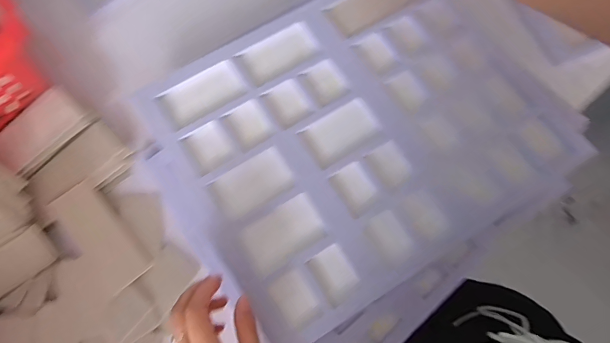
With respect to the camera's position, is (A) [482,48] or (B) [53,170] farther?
(A) [482,48]

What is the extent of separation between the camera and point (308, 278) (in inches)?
17.47

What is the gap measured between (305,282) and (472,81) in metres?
0.323

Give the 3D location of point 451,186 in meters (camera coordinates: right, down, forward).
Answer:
(0.169, 0.017, 0.500)

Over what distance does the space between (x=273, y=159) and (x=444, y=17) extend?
0.292m

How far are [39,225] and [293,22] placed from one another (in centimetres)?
39.7

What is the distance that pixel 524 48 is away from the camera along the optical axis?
580 mm

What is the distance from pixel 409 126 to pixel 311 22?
18.4 centimetres

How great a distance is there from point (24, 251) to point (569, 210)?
57.87 inches

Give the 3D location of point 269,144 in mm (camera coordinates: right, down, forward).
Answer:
(-43, -33, 477)

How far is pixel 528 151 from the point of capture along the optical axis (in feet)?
1.684

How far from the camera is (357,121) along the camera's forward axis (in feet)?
1.636

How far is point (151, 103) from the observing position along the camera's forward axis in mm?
480

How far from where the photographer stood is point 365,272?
1.480ft

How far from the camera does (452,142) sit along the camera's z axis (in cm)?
51.0

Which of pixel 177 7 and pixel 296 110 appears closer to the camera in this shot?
pixel 296 110

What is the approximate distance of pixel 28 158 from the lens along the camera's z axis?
0.464 m

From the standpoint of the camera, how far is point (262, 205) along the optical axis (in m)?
0.456

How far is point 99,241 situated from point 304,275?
9.79 inches

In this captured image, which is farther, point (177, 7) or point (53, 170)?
point (177, 7)

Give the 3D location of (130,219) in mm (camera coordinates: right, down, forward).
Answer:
(-215, 59, 489)

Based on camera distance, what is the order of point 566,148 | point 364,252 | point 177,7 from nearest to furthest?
point 364,252 < point 566,148 < point 177,7

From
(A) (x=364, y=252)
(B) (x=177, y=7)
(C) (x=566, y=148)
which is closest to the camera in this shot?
(A) (x=364, y=252)
